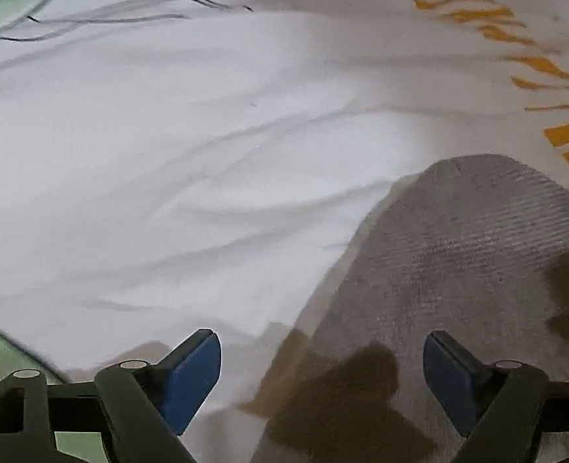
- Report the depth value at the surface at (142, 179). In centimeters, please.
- approximately 23.3 centimetres
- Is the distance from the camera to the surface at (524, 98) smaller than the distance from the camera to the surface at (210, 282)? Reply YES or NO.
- NO
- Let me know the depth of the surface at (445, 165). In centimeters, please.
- approximately 23.0 centimetres
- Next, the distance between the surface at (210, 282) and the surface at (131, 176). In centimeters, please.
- approximately 7.3 centimetres
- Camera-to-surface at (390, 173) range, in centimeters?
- approximately 24.9 centimetres
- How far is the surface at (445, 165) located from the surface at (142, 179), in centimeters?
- approximately 15.0 centimetres
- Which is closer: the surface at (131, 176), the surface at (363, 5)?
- the surface at (131, 176)
